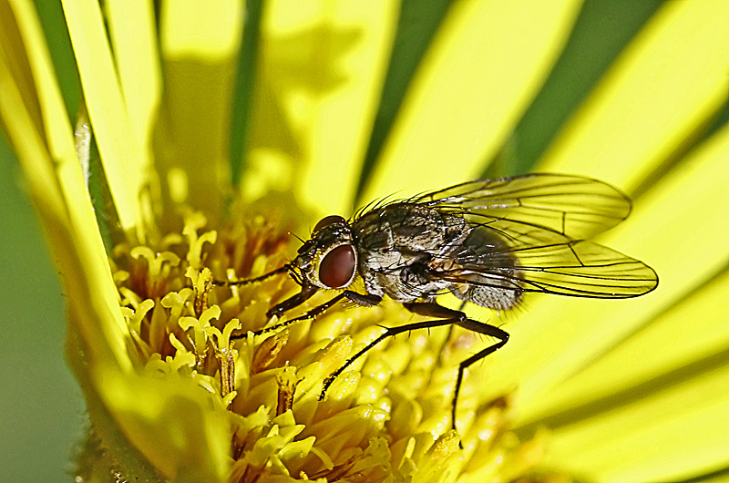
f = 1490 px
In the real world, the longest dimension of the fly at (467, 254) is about 0.010 m.
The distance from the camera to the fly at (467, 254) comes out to 0.038 m.
